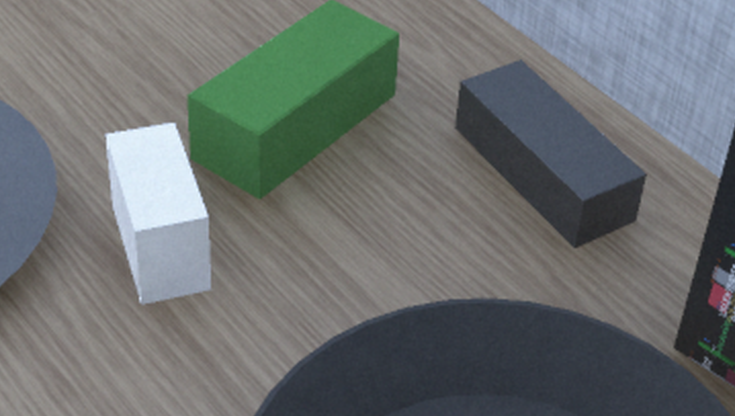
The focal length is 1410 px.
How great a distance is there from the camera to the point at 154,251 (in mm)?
724

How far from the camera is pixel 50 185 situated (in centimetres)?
78.5

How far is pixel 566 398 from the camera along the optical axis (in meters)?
0.699

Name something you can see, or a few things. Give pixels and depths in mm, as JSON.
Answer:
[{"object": "block", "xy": [291, 97], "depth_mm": 797}]

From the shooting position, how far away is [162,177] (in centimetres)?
74.0

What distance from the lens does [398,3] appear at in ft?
3.135

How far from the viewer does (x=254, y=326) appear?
0.739m

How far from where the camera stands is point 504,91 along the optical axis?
83.0cm

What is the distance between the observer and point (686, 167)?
844 millimetres
